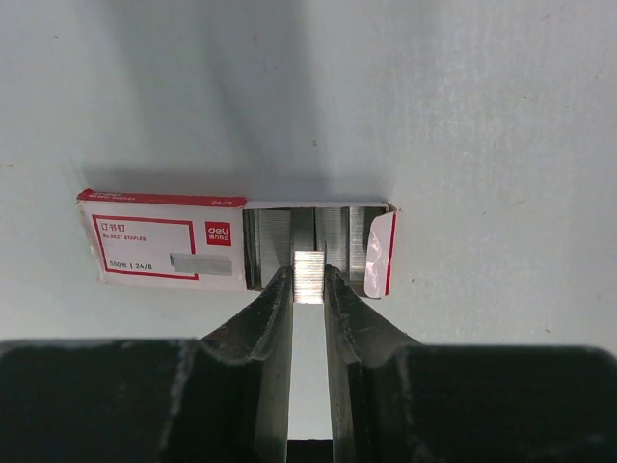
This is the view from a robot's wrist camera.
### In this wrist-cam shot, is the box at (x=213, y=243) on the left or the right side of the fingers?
Left.

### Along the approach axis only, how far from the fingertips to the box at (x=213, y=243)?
0.012 m.

